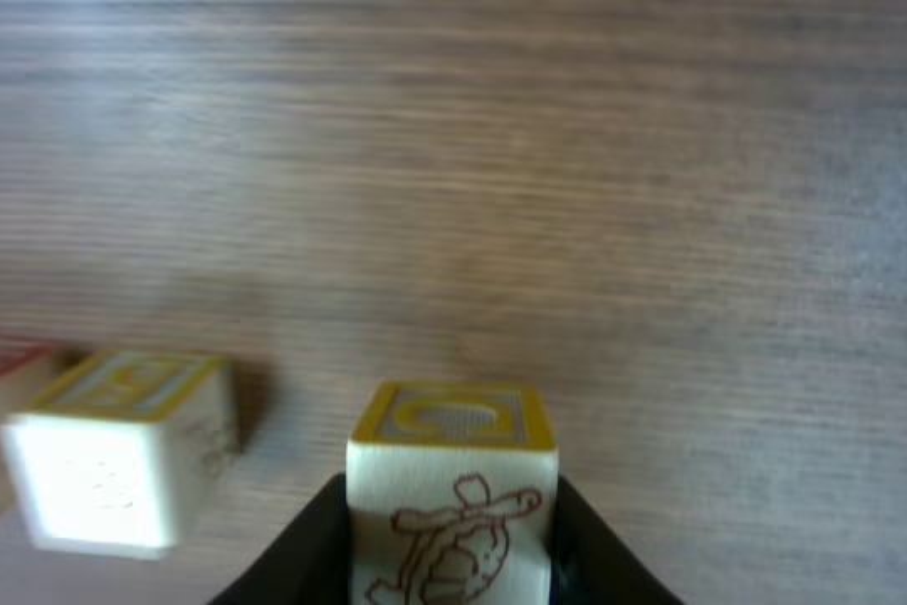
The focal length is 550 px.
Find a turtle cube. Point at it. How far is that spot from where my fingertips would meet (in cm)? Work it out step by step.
Where the fingertips would meet: at (448, 501), depth ≈ 9.5 cm
Turtle cube: at (452, 473), depth ≈ 7.7 cm
Ahead = object depth − fingertip depth = 7.7 − 9.5 = -1.8 cm
Right of the fingertips ≈ 0.1 cm
Down from the fingertips ≈ -1.1 cm
Total distance = √(ahead² + right² + down²) = √((-1.8)² + 0.1² + (-1.1)²) = 2.1 cm
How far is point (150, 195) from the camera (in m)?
0.115
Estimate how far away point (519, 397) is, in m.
0.096
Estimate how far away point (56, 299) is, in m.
0.126
